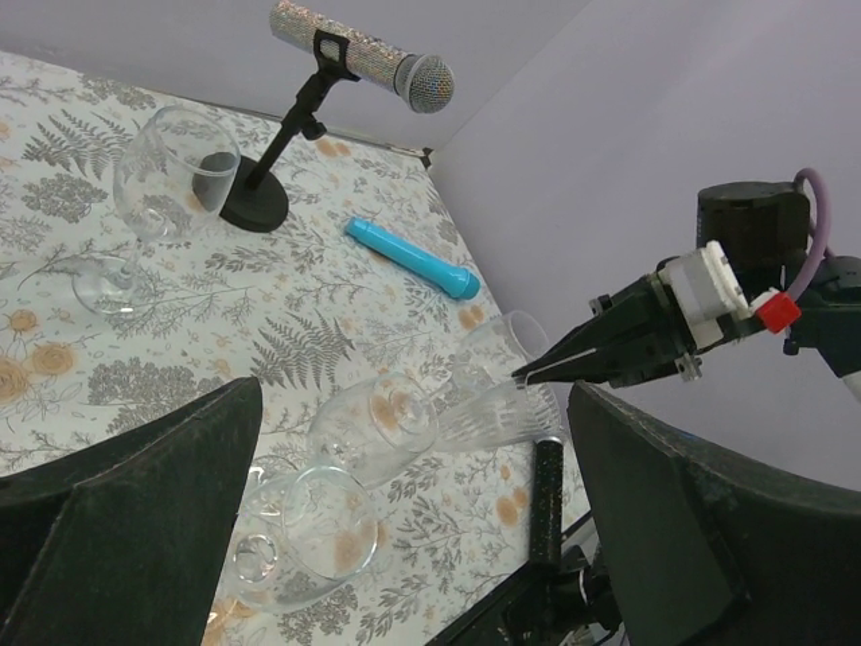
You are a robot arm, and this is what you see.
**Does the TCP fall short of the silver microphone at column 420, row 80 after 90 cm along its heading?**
no

